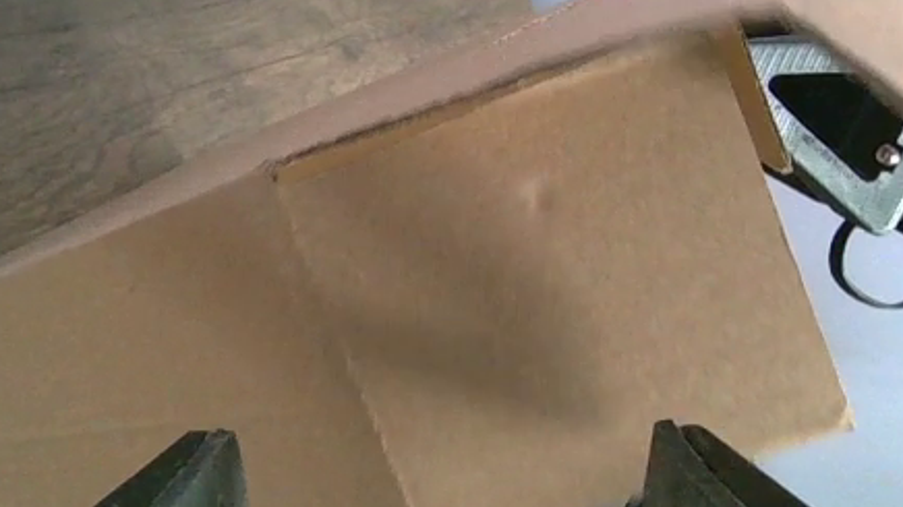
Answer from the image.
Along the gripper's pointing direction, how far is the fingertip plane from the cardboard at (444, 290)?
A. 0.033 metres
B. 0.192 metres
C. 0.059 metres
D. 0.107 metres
A.
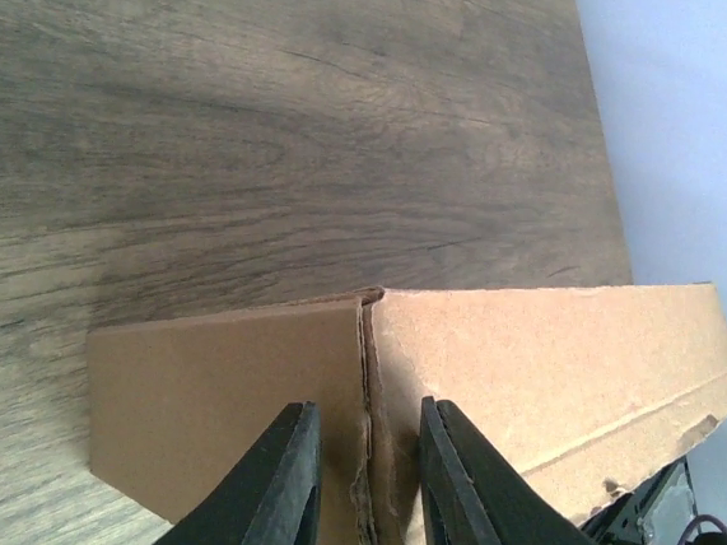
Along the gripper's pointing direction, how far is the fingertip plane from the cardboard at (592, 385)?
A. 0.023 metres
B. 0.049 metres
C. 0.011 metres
B.
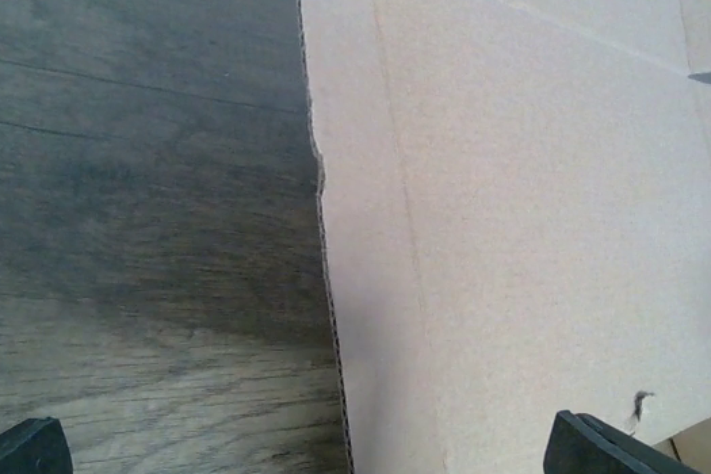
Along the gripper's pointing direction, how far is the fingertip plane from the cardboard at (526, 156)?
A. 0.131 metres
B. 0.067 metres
A.
